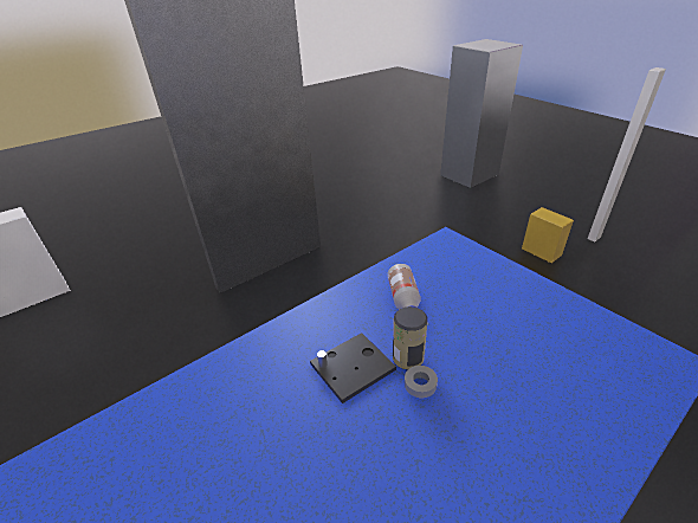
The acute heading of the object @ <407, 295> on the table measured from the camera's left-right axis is 85 degrees.
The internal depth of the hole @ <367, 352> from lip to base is 0.8 cm.
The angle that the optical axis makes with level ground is 36 degrees.
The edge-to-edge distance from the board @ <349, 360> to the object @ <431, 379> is 2.7 cm.
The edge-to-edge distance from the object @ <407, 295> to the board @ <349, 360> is 10.0 cm.
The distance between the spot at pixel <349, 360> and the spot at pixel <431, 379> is 17.2 cm.
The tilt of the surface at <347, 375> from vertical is 90 degrees.
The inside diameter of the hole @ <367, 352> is 2.5 cm.
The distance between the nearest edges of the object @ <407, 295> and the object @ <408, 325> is 6.8 cm.
